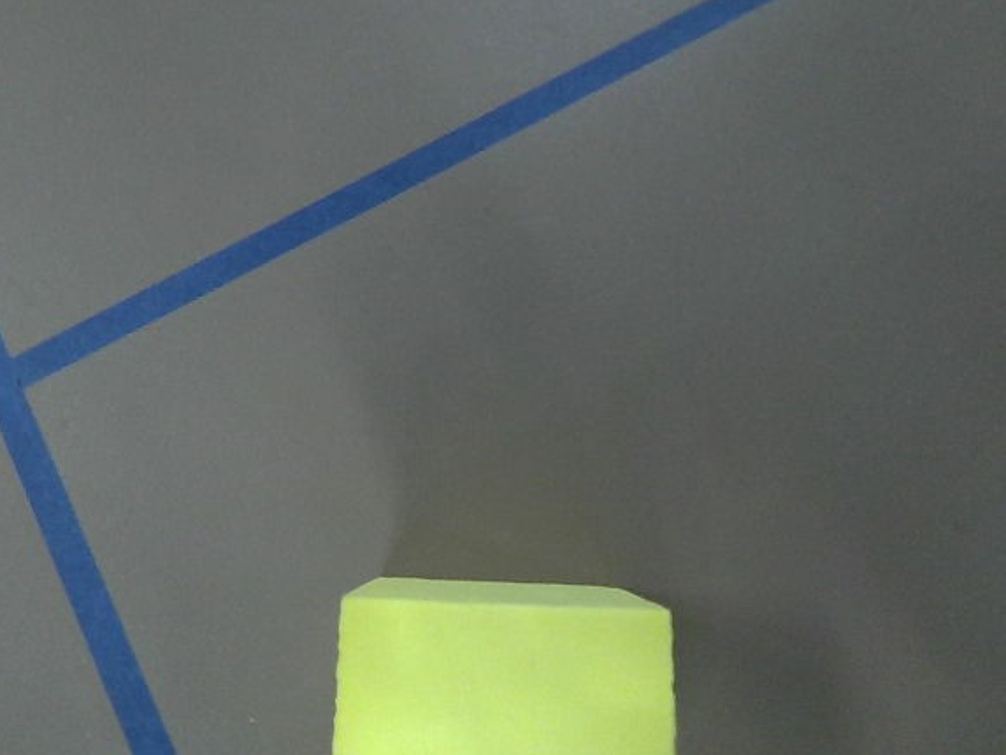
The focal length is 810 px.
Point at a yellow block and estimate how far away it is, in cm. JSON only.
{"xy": [453, 668], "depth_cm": 14.9}
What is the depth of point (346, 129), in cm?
24.8
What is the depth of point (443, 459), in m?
0.225
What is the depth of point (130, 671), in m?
0.215
